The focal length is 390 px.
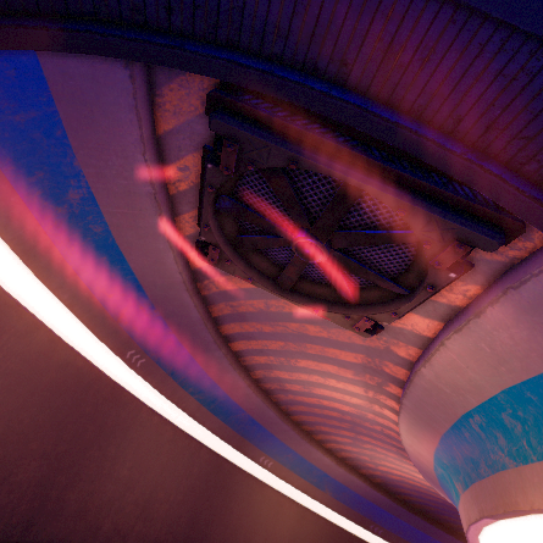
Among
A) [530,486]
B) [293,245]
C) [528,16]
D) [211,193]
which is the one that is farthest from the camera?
[530,486]

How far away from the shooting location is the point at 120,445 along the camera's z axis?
18.0m

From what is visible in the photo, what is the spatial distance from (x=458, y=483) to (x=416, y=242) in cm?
1105

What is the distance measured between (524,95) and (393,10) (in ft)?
6.68

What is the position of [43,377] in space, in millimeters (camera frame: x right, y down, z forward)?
(-7697, 3544, 12793)

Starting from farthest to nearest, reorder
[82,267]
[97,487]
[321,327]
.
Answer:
[97,487] → [321,327] → [82,267]

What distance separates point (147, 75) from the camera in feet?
23.6

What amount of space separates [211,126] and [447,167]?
4000 millimetres

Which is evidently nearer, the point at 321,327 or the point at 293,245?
the point at 293,245

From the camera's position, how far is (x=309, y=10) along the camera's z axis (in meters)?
5.34

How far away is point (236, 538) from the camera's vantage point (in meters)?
26.9

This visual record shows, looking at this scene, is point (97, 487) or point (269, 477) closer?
point (97, 487)

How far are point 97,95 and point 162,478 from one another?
808 inches

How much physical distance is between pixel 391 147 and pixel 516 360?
17.8 feet

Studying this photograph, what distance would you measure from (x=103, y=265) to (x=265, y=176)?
6.99 meters

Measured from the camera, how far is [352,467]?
104 feet

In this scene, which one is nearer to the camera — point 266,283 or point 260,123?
point 260,123

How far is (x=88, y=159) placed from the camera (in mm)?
8518

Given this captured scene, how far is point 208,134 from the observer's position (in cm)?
846

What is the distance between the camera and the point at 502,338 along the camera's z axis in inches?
342

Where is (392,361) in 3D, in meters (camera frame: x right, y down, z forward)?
(4.12, 3.08, 14.03)

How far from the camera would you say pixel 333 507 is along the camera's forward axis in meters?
33.5

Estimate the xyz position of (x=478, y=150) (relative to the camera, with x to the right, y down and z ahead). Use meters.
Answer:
(3.12, -1.85, 6.08)
